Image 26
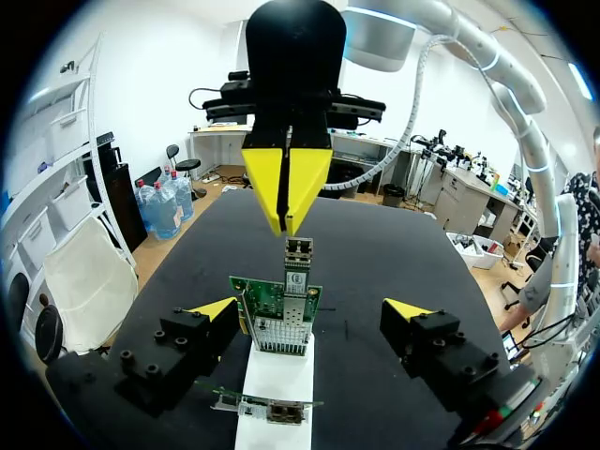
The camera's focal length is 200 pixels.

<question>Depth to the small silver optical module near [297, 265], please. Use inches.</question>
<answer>5.0 in</answer>
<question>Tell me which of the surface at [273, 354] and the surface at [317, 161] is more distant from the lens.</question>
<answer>the surface at [273, 354]</answer>
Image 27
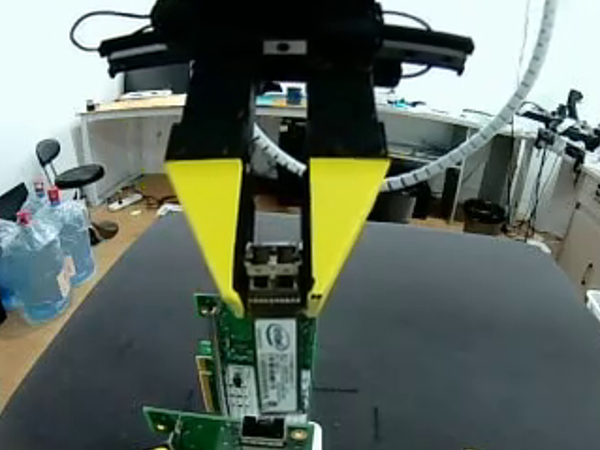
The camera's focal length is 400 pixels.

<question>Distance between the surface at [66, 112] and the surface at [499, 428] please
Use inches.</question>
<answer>112.6 in</answer>
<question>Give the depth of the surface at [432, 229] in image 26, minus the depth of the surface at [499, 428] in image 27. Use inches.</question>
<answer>9.1 in</answer>
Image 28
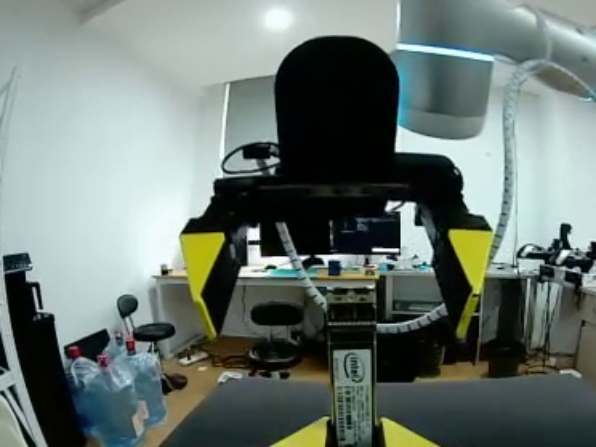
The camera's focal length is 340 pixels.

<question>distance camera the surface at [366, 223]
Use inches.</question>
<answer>106.0 in</answer>
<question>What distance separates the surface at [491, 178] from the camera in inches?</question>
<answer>102.0 in</answer>
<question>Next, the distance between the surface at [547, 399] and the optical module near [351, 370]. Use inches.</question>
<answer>20.6 in</answer>
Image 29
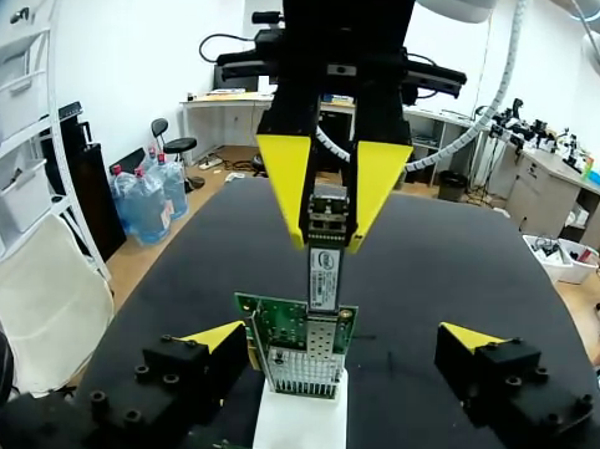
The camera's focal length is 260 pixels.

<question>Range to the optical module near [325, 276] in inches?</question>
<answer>4.6 in</answer>
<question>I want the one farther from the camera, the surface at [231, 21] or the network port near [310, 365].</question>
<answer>the surface at [231, 21]</answer>
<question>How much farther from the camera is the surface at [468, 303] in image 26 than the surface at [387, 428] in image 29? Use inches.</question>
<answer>4.3 in</answer>
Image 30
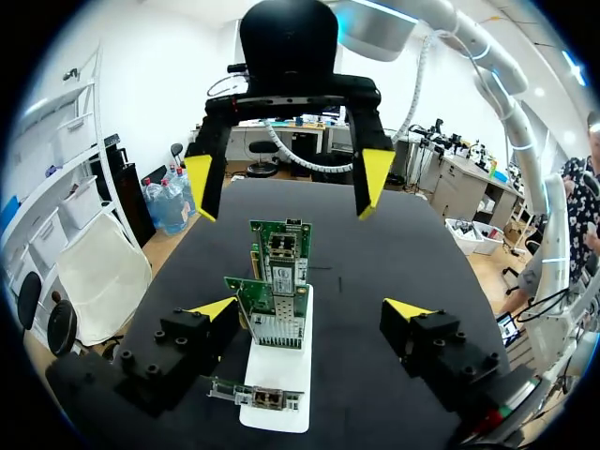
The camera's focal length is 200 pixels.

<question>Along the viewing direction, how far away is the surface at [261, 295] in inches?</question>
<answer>5.9 in</answer>
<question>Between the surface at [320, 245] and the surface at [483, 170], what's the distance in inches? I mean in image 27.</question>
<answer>114.9 in</answer>
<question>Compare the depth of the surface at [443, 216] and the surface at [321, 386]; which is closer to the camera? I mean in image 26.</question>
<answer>the surface at [321, 386]</answer>
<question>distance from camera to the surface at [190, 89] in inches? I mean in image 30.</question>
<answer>70.3 in</answer>
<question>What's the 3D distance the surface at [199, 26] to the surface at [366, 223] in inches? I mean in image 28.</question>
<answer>81.4 in</answer>
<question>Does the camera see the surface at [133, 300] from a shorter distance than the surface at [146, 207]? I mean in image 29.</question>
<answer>yes</answer>
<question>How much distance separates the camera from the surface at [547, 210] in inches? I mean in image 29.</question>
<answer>47.6 in</answer>
